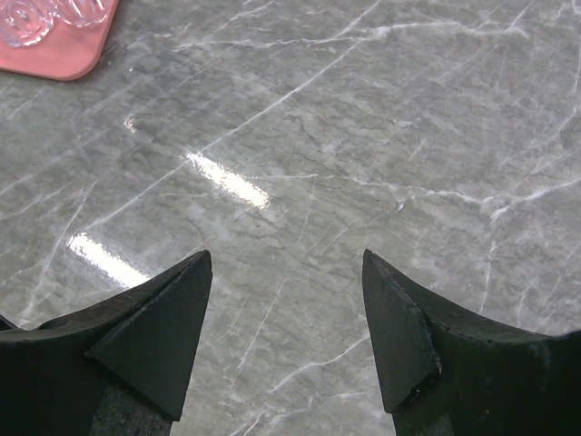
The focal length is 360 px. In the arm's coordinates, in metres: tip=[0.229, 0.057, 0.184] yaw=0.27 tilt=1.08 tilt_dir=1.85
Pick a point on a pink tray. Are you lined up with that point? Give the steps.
Pink tray: at (67, 54)
Where the gripper would land if lowered vertically: (298, 276)
Gap right in the image ≈ -0.238 m
Gap up in the image ≈ 0.226 m
Image right, in the arm's axes = (cos(yaw), sin(yaw)) = (cos(0.27), sin(0.27)) = (0.964, 0.267)
Image up, in the arm's axes = (-sin(yaw), cos(yaw)) = (-0.267, 0.964)
Move = gap right · image right + gap up · image up = -0.238 · (0.964, 0.267) + 0.226 · (-0.267, 0.964) = (-0.290, 0.154) m
Target = tip + move = (0.229, 0.057) + (-0.290, 0.154) = (-0.061, 0.211) m
Length of the move = √((-0.290)² + 0.154²) = 0.328 m
Lined up (within 0.02 m)? 0.328 ≥ 0.02, so no
